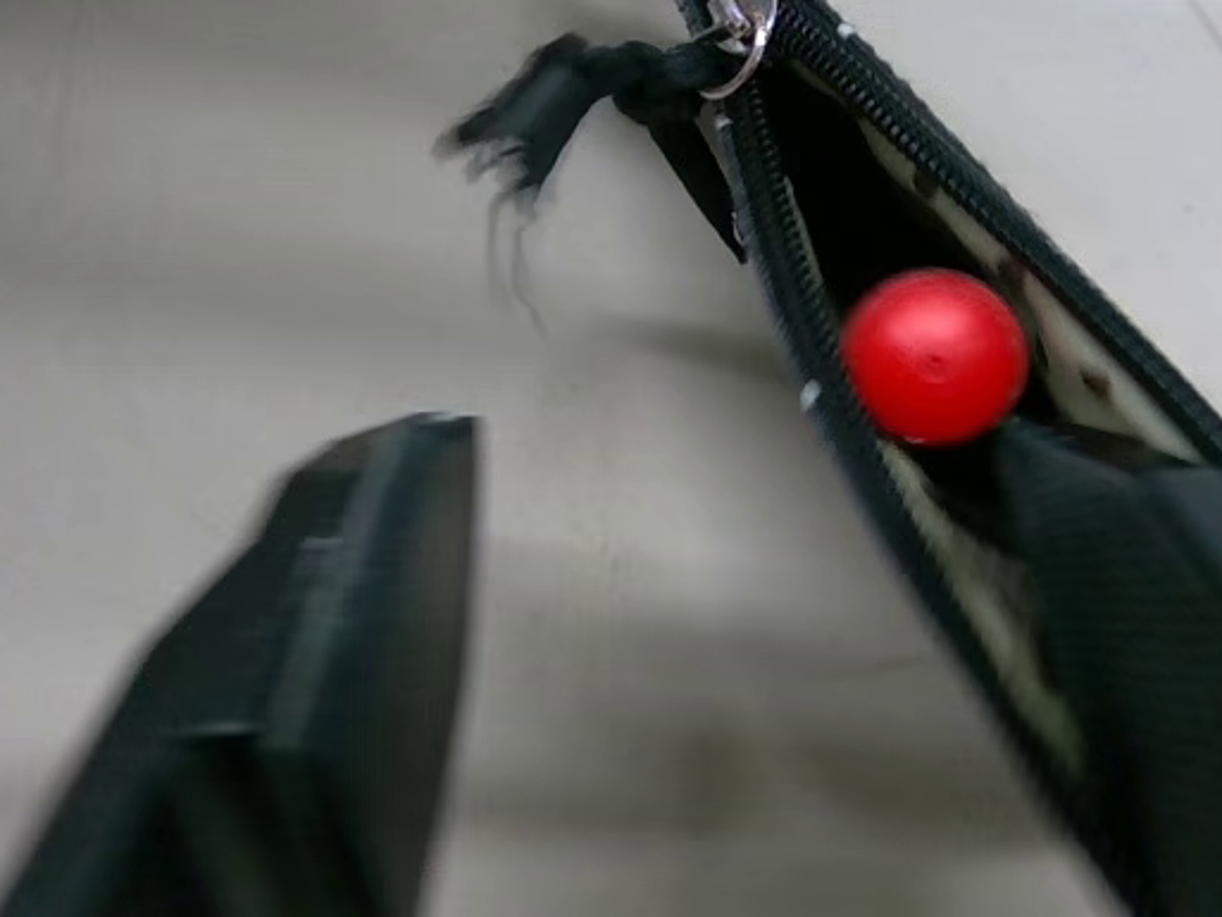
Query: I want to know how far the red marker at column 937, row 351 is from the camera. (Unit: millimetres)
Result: 125 millimetres
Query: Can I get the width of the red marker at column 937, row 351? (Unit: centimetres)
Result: 2.4 centimetres
